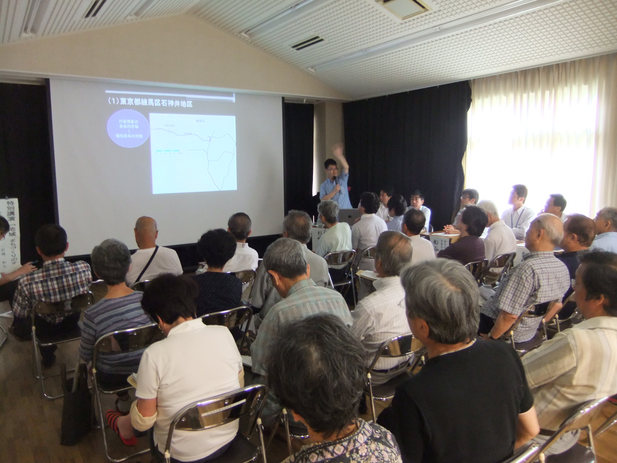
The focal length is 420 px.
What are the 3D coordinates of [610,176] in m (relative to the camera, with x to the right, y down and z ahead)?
(3.40, -0.62, 4.74)

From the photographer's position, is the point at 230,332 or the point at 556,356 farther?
the point at 230,332

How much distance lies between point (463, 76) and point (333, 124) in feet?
8.42

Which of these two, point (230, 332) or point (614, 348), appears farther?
point (230, 332)

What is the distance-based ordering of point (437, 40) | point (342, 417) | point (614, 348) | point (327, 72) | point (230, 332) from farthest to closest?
point (327, 72)
point (437, 40)
point (230, 332)
point (614, 348)
point (342, 417)

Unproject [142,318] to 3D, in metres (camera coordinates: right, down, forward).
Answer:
(-0.88, 0.46, 2.23)

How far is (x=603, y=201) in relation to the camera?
15.7 ft

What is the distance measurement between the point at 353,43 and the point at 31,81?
3951 millimetres

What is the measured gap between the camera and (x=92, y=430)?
2469mm

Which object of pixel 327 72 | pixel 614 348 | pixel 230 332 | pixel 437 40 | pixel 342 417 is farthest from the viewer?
pixel 327 72

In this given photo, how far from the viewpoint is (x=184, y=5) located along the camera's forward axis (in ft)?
16.4

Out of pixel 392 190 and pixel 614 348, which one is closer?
pixel 614 348

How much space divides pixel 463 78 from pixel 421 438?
5729mm

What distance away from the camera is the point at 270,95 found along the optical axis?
639 cm

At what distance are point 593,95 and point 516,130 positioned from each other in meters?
0.90

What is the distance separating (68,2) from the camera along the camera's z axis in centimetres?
360

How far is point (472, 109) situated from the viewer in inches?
233

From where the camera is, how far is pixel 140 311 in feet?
7.37

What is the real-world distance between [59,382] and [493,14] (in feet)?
16.3

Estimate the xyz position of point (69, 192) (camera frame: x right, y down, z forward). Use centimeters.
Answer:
(-287, -46, 504)

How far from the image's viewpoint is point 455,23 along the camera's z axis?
173 inches

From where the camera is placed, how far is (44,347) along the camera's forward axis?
127 inches

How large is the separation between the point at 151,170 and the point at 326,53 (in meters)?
2.83
